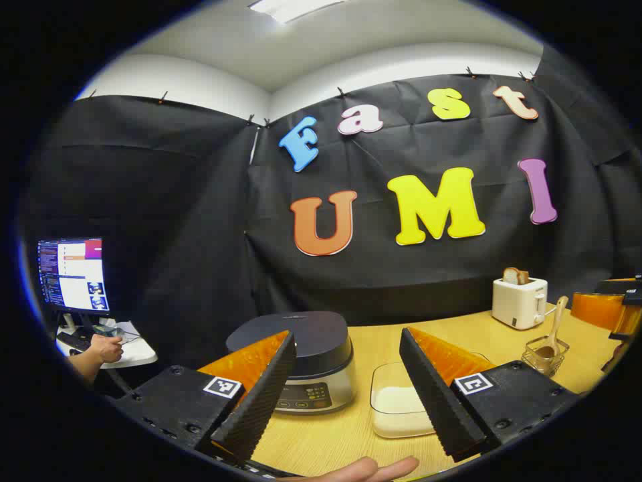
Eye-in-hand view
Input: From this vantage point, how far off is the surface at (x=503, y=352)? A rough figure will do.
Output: 0.30 m
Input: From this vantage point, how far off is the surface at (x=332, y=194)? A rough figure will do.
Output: 0.91 m
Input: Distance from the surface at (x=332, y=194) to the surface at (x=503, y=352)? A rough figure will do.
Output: 0.91 m
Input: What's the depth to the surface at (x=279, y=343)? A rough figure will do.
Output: 0.13 m
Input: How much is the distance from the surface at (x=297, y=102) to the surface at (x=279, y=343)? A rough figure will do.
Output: 1.57 m
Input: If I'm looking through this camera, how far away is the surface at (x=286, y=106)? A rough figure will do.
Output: 1.23 m
